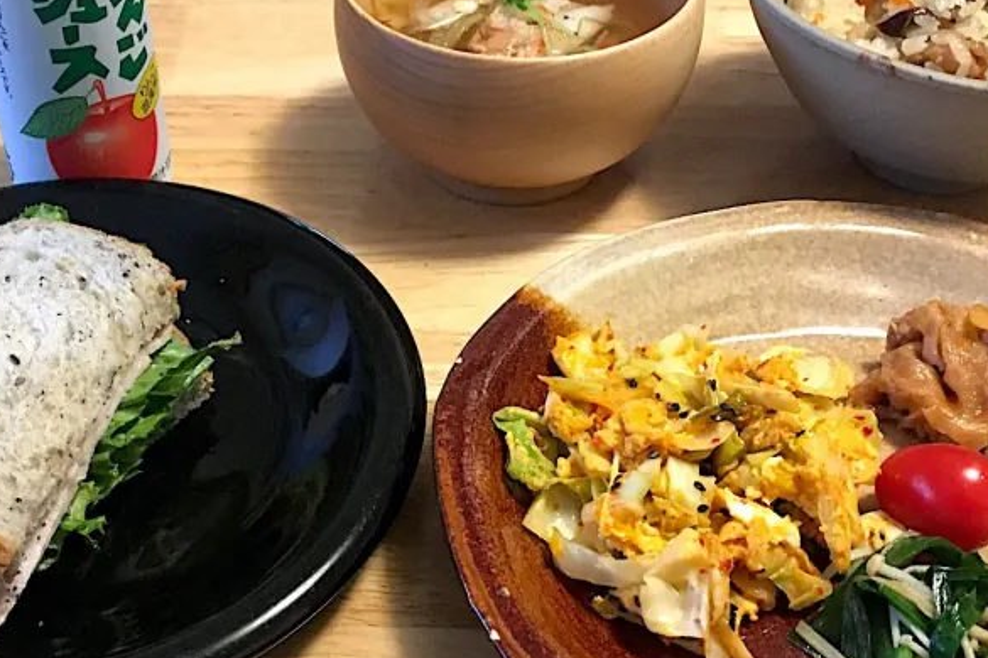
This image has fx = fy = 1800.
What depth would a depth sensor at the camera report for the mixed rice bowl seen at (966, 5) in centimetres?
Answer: ~57.7 cm
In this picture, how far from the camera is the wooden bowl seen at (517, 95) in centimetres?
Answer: ~54.1 cm
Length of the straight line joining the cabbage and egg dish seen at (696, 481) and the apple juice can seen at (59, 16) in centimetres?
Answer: ~22.6 cm
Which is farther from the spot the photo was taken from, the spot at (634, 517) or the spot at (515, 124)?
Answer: The spot at (515, 124)
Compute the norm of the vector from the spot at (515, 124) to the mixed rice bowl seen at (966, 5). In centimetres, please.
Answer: ~15.4 cm
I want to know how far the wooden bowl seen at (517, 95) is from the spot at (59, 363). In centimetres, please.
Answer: ~15.9 cm
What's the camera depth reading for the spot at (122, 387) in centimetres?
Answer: ~50.0 cm
